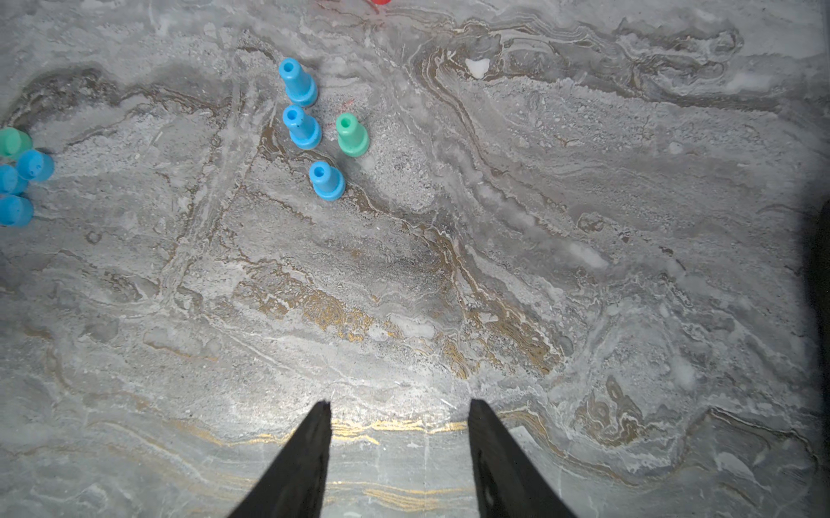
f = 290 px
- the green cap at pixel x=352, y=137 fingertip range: 194 millimeters.
